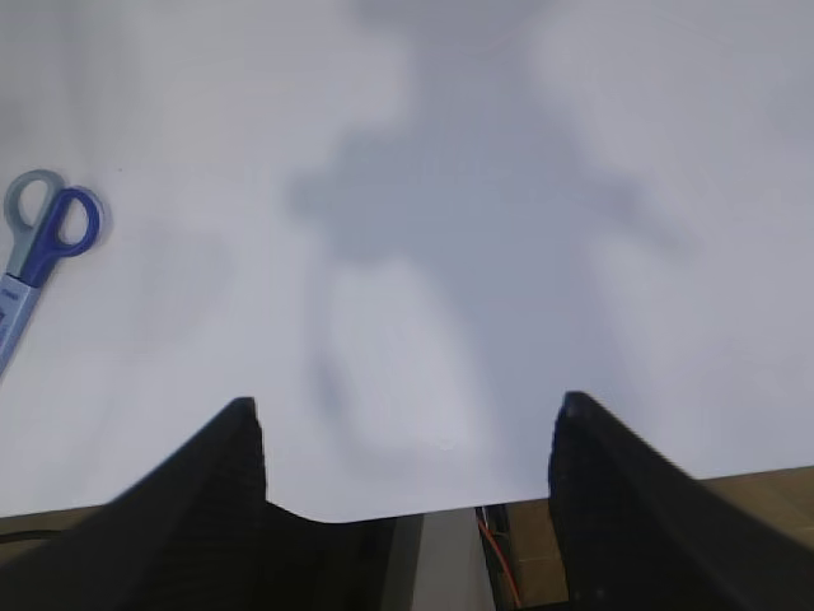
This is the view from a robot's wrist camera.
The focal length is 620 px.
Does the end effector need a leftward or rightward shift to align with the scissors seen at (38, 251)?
left
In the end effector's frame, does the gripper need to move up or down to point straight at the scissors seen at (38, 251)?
down
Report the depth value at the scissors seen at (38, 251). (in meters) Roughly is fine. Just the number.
0.32
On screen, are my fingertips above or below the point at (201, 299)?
below
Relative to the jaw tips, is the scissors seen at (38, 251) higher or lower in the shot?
higher
